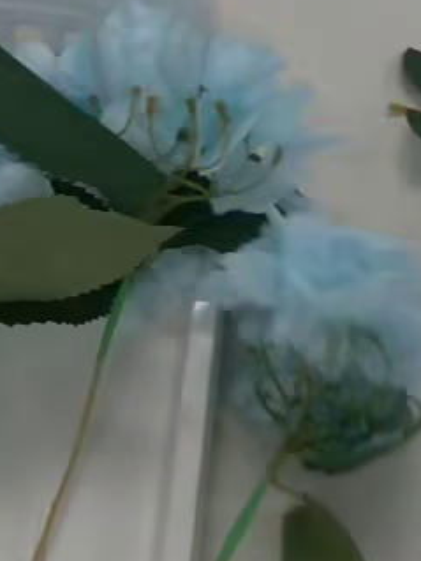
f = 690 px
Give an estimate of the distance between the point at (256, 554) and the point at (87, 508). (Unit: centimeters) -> 8.6
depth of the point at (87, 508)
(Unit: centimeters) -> 32.4
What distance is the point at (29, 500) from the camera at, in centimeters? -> 32.2
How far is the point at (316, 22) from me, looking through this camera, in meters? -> 0.475
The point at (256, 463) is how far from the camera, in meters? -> 0.351
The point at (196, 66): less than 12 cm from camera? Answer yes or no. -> No
